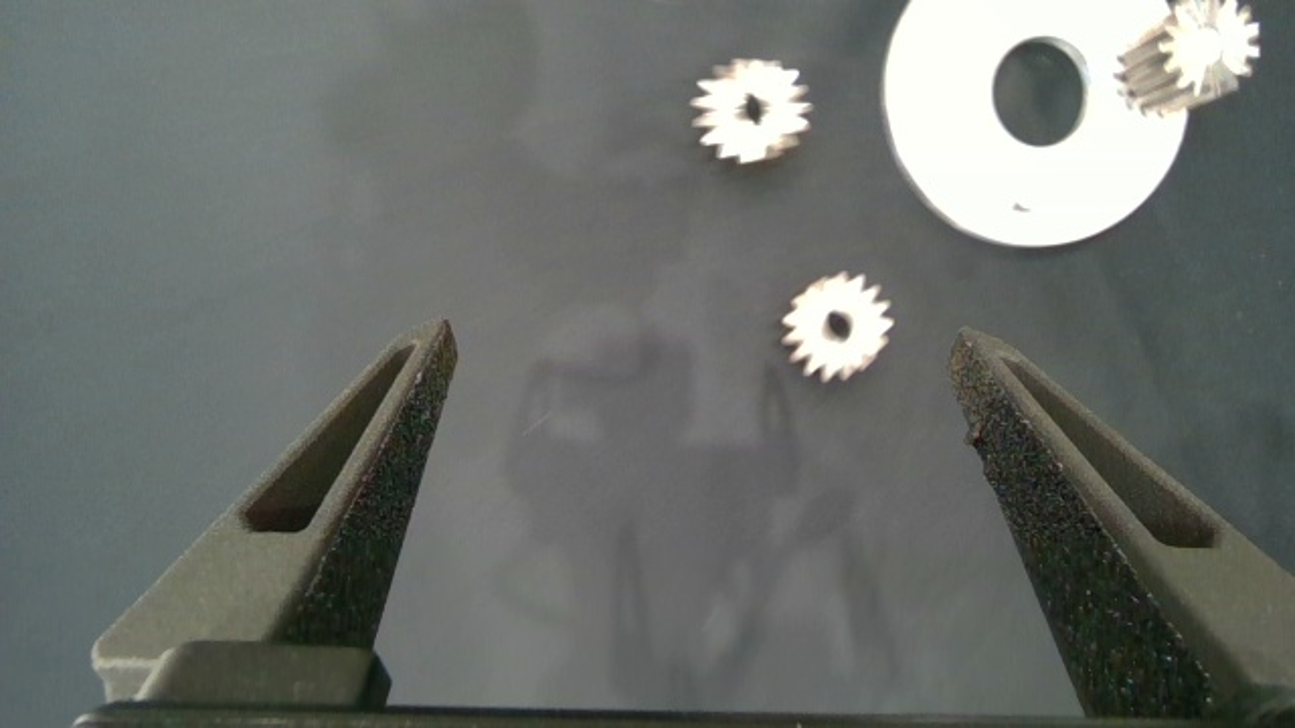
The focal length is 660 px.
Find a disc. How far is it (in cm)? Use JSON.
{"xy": [972, 172], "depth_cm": 28.7}
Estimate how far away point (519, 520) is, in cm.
29.5
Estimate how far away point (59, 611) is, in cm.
28.4
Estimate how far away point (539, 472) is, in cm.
29.4
